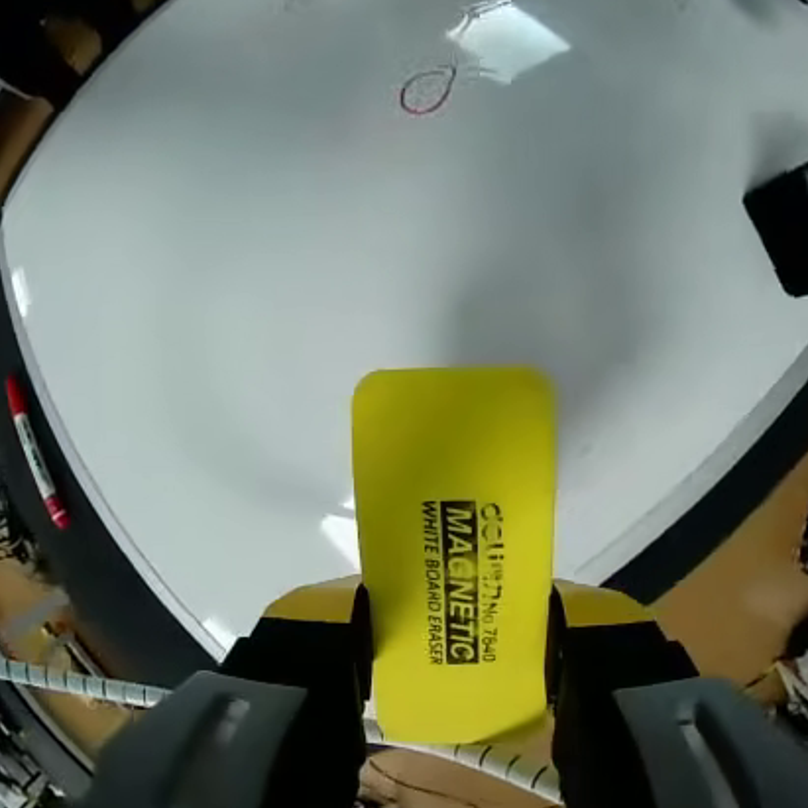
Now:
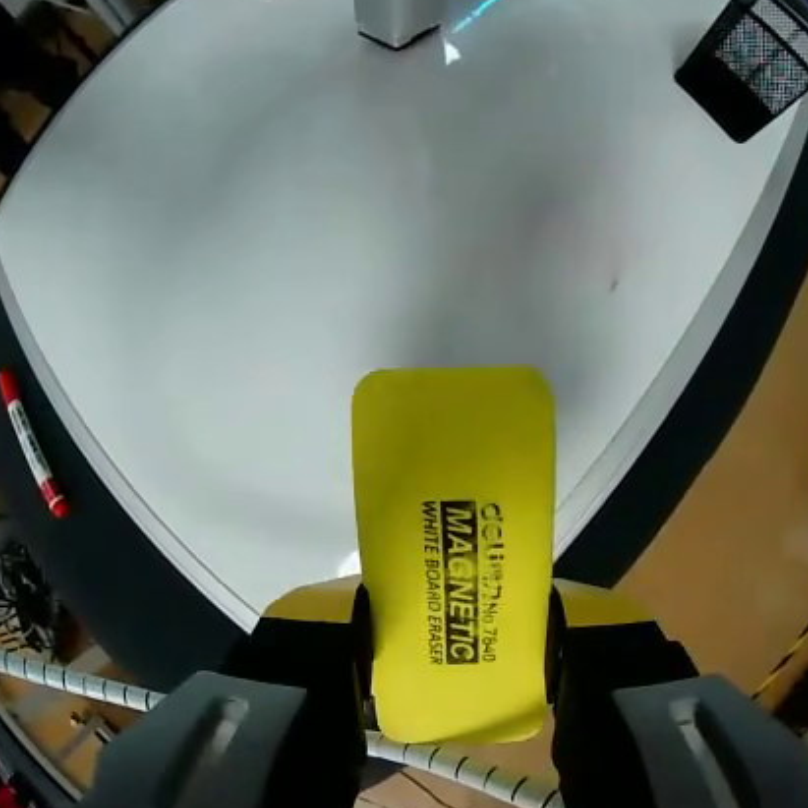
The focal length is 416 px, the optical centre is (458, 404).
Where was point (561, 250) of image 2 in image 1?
hidden
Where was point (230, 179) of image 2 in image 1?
[214, 263]
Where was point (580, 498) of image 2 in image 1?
hidden
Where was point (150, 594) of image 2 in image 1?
[138, 610]
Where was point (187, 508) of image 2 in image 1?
[172, 563]
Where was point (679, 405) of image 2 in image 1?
[616, 578]
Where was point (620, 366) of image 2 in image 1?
[565, 543]
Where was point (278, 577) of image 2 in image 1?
[243, 631]
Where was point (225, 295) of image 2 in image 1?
[204, 397]
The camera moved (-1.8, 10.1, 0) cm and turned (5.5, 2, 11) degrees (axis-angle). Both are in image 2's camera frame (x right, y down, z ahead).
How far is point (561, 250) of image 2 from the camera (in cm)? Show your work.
In image 1: hidden, so can't triangulate
Estimated depth ~ 20.0 cm
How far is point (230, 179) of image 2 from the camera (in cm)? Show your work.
In image 1: (214, 263)
Lens distortion: too large to triangulate
Estimated depth ~ 19.3 cm
